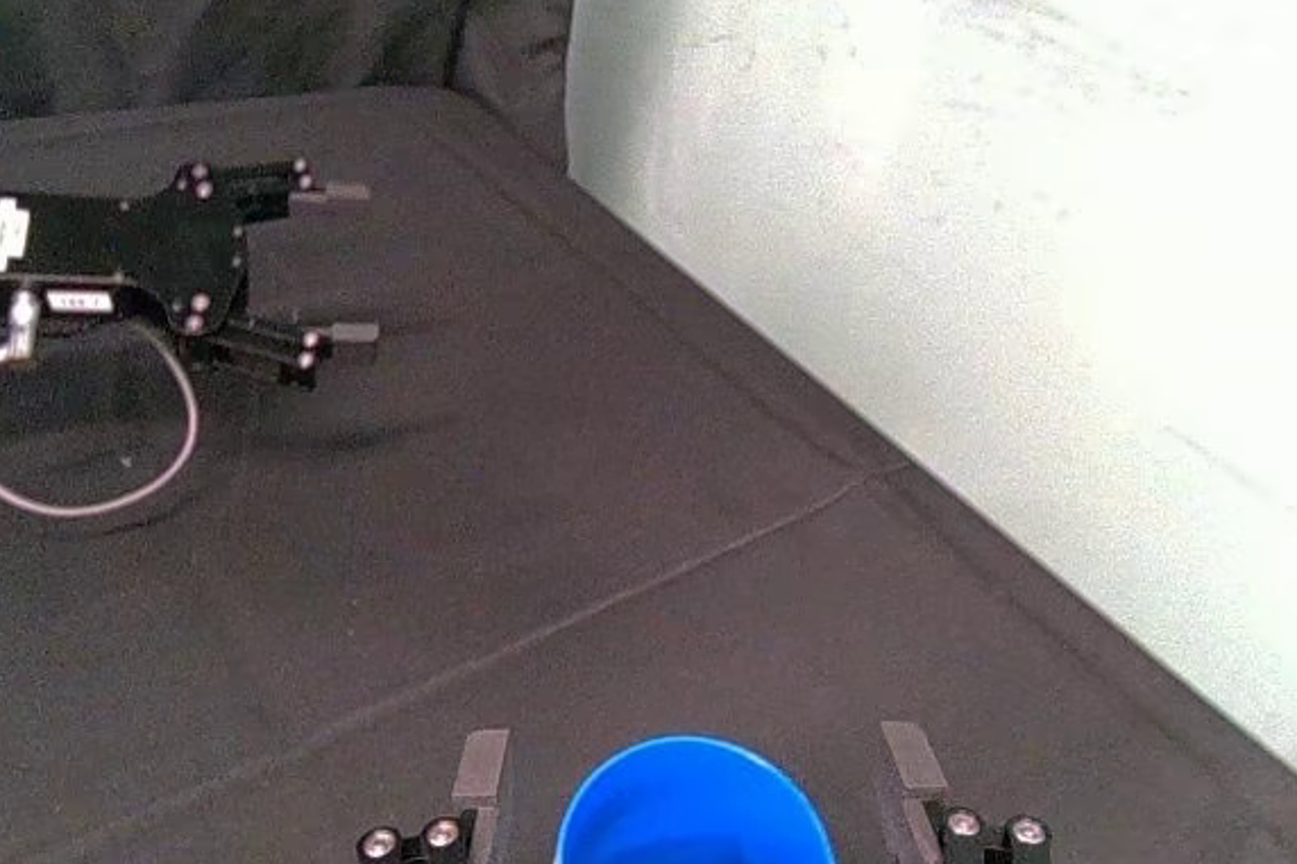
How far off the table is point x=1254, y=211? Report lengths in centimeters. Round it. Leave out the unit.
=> 10
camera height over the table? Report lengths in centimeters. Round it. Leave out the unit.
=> 30
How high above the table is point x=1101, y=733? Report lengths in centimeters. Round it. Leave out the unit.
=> 0
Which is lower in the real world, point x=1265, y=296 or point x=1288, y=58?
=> point x=1265, y=296
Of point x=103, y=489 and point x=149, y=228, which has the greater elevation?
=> point x=149, y=228
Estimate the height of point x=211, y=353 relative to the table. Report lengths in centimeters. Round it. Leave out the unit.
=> 8
